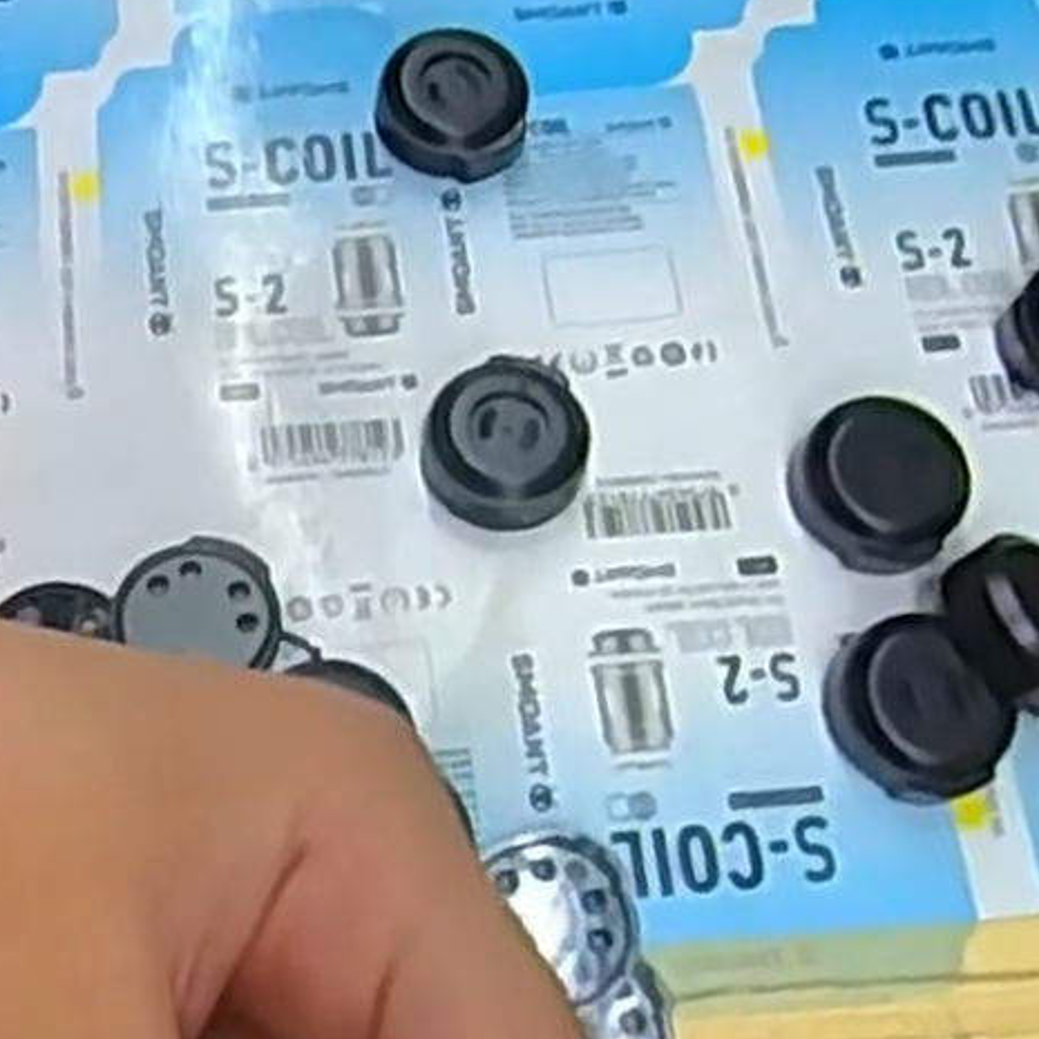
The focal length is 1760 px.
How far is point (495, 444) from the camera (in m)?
0.317
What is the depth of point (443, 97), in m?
0.347
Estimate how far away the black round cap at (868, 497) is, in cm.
32.0
